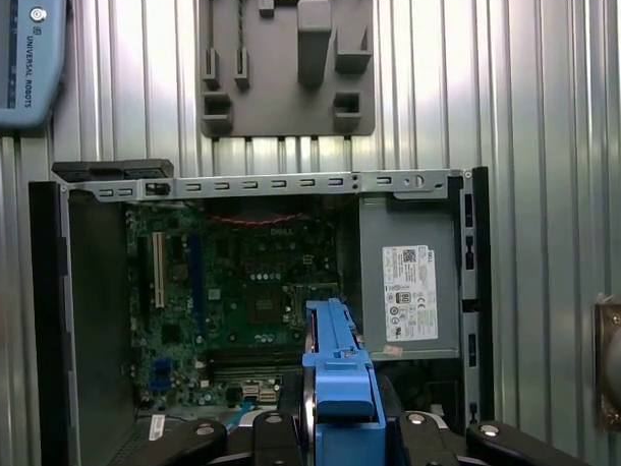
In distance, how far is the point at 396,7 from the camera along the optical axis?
1.602 ft

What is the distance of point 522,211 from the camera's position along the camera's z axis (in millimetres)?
492

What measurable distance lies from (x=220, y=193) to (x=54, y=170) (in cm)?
14.3

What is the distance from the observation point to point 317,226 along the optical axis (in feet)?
1.539

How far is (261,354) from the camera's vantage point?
46.8 centimetres

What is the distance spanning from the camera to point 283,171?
1.596ft

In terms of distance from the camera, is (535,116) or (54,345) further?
(535,116)

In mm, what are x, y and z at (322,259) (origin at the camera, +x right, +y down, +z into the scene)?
(14, 31, 468)

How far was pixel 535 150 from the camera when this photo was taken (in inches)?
19.35

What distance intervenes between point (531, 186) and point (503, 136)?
7.1 cm

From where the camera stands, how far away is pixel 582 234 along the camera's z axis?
493mm

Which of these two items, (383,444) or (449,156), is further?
(449,156)

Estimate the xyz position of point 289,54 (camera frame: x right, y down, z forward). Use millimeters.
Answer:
(-25, -213, 480)

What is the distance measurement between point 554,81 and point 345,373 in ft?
1.704

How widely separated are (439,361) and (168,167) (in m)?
0.285

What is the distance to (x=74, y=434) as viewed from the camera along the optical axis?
31.8cm

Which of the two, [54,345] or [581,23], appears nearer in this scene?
[54,345]
